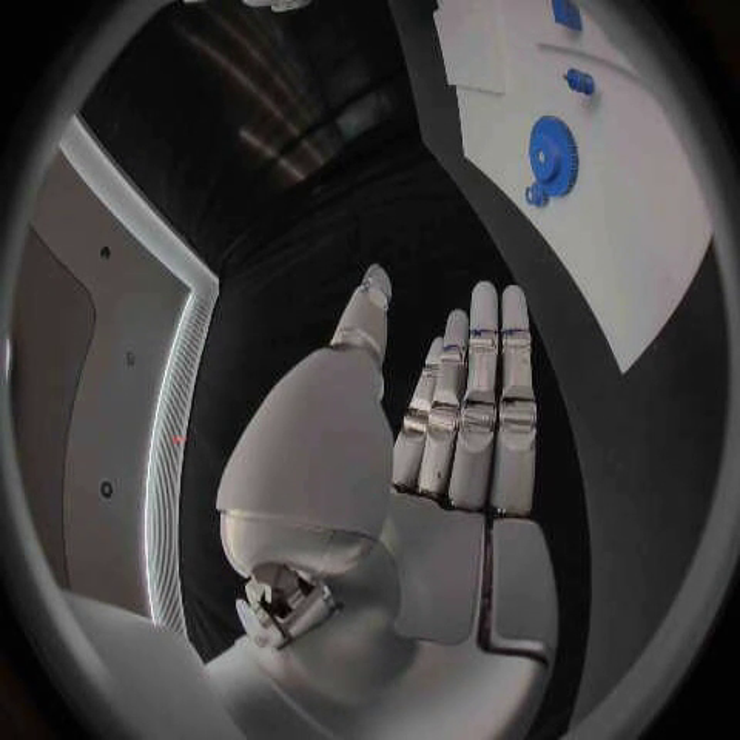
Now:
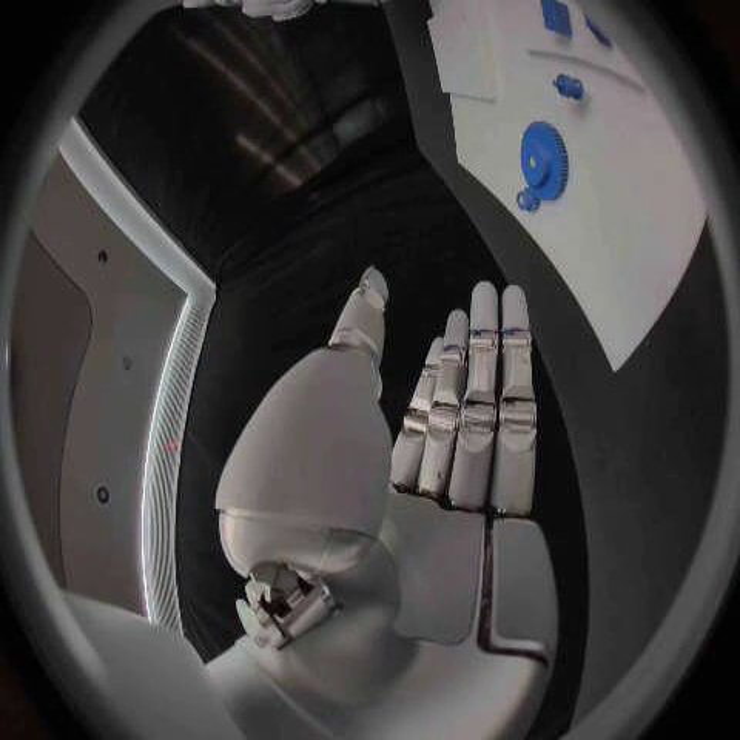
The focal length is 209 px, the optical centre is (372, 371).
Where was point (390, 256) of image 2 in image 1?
[394, 252]
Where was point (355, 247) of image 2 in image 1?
[358, 242]
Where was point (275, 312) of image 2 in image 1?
[278, 307]
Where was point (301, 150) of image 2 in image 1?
[304, 144]
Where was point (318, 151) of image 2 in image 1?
[321, 145]
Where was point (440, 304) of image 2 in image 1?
[441, 303]
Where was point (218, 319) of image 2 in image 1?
[221, 315]
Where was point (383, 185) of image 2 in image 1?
[386, 180]
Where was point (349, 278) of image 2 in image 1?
[352, 274]
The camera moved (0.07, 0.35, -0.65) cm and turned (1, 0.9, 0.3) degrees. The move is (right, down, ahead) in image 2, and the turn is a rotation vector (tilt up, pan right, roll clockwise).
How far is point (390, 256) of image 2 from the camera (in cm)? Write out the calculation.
Same point in image 1: (394, 252)
Lens distortion: too large to triangulate
Depth ≈ 89.7 cm
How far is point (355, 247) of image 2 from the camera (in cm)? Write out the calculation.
Same point in image 1: (358, 242)
Lens distortion: too large to triangulate
Depth ≈ 99.7 cm
